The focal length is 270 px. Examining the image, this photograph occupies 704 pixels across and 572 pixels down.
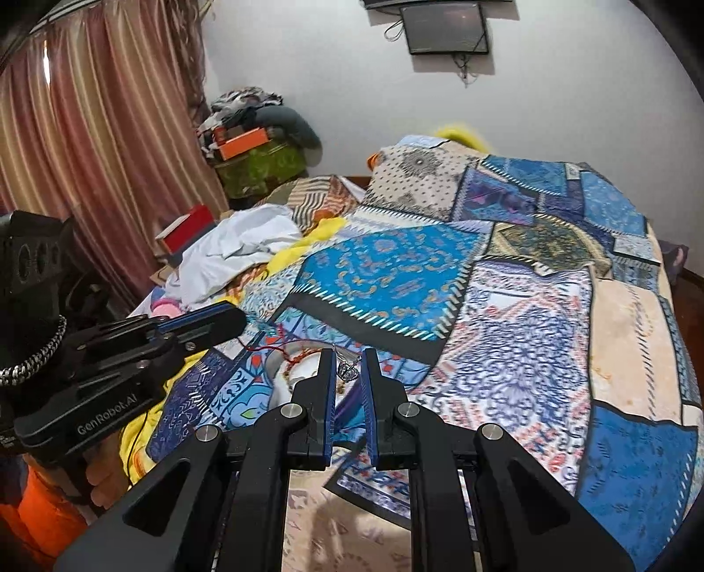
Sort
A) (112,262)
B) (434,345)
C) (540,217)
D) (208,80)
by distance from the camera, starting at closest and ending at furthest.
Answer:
(434,345)
(540,217)
(112,262)
(208,80)

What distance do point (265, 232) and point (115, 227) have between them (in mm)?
1145

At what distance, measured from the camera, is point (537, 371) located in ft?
0.57

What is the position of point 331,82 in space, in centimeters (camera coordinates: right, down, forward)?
(-7.2, -124.0, 126.4)

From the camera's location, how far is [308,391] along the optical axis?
8.8 centimetres

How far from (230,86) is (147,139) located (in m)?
0.78

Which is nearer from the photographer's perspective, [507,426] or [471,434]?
[471,434]

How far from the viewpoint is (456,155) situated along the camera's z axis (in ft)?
1.96

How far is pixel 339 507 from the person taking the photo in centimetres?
13.5

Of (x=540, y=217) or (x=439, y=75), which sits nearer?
(x=540, y=217)

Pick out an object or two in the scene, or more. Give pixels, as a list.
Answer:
- curtain (88, 154)
- small silver pendant (349, 371)
- bracelet (295, 360)

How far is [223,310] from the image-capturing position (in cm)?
14.2

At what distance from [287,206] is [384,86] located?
2.968 ft

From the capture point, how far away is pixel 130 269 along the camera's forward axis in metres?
1.32

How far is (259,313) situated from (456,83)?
1400 millimetres

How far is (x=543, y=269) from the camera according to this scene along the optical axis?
0.972 feet

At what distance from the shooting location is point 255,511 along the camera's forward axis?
4.2cm

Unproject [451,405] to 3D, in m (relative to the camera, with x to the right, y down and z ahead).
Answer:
(0.082, 0.086, 0.183)
